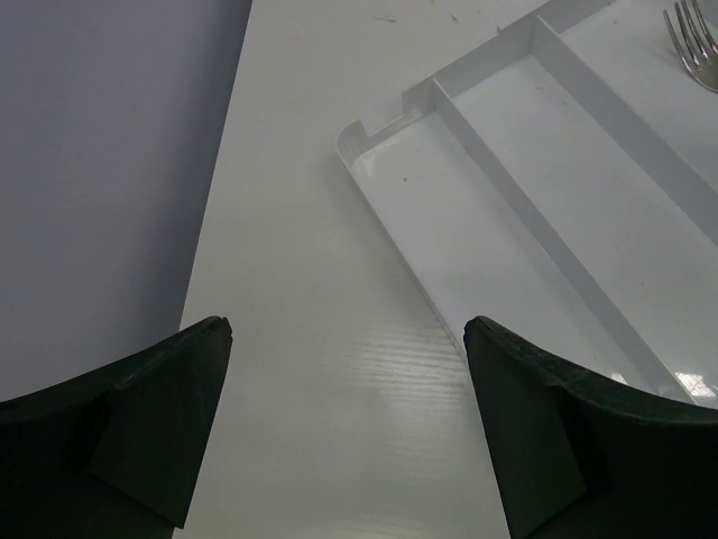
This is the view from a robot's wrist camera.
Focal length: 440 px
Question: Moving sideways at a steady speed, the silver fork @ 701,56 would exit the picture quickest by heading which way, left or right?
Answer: Right

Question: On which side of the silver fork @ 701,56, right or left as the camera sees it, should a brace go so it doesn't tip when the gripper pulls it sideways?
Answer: Left

